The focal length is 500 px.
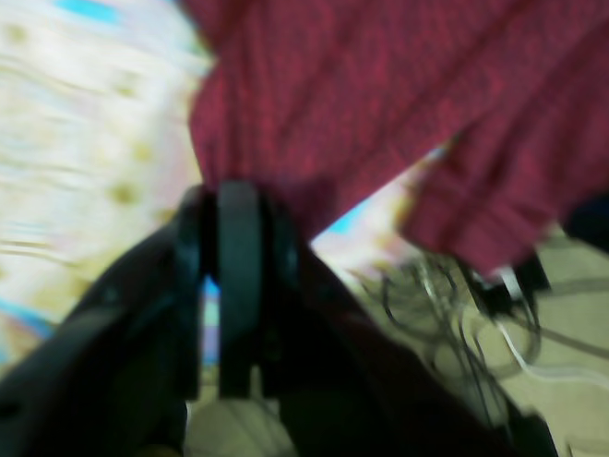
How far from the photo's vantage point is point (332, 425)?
0.260ft

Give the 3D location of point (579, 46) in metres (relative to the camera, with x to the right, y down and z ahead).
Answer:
(0.074, -0.050, 0.152)

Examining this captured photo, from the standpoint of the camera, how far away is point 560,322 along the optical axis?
1.007m

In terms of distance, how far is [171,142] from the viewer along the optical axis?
14.5cm

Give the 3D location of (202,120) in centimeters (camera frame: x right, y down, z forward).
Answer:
(-2.8, -2.9, 13.5)

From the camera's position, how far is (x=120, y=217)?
0.490ft

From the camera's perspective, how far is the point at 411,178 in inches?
5.97

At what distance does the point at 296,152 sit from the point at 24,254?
93mm

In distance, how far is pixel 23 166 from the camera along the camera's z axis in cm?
14.3

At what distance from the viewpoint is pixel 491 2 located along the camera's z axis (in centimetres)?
14.6

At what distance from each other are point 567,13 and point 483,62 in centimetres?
2.4

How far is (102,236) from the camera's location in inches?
5.93

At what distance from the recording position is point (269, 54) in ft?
0.436

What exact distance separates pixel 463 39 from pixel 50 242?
13.5cm

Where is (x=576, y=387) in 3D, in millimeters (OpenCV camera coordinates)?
(519, 310, 1041)

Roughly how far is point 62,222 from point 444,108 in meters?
0.118

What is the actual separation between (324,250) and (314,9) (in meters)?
0.068

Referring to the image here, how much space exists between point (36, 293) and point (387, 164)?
0.385ft
